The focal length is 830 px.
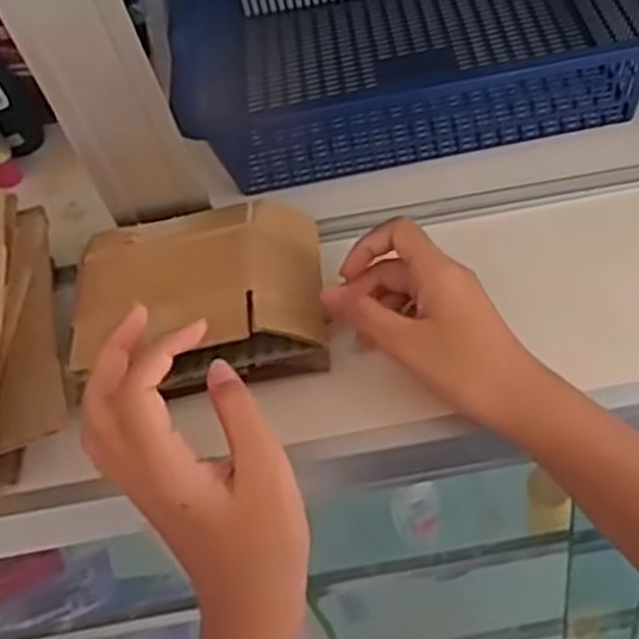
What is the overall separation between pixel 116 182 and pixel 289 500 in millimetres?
214

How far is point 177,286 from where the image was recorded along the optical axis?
475 mm

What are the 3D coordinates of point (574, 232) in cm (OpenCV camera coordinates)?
(17.9, -6.1, 56.1)

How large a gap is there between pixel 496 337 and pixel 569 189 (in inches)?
7.19

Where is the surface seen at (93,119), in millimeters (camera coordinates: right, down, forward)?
(-122, -112, 459)

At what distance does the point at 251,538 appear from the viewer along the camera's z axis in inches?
15.65

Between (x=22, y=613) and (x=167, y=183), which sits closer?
(x=167, y=183)

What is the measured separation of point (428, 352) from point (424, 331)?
1.2 centimetres

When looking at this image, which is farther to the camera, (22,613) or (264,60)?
(22,613)

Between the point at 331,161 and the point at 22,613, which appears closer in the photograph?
the point at 331,161

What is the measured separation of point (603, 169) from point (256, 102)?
0.279m

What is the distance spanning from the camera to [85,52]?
16.63 inches

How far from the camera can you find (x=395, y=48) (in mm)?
664

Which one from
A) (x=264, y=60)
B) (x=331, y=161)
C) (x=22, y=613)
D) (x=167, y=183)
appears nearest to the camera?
(x=167, y=183)

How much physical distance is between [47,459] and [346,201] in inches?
9.74

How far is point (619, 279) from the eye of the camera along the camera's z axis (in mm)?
557

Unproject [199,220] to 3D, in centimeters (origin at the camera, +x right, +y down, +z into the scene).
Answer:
(-7.1, -6.3, 51.3)

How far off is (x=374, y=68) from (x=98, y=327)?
1.058ft

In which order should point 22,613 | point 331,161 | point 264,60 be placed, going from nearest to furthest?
point 331,161 < point 264,60 < point 22,613

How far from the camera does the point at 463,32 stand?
0.655 meters

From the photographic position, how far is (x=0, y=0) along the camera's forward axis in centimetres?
39.6

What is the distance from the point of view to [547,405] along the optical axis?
0.413 meters

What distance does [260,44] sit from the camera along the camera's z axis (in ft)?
2.290
